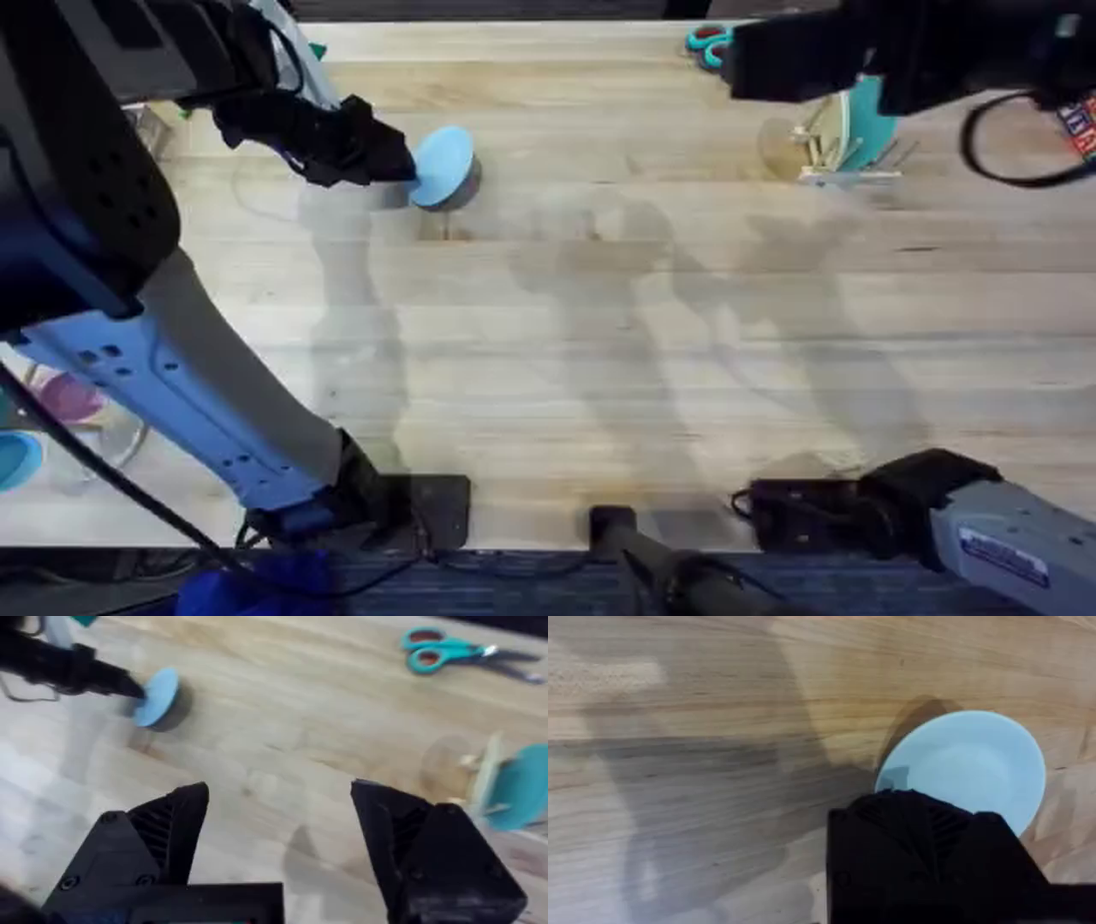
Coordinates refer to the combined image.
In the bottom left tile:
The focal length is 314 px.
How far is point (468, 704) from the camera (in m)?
0.478
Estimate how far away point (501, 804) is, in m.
0.372
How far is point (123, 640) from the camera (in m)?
0.618
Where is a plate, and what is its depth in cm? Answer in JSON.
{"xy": [158, 695], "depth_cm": 53.9}
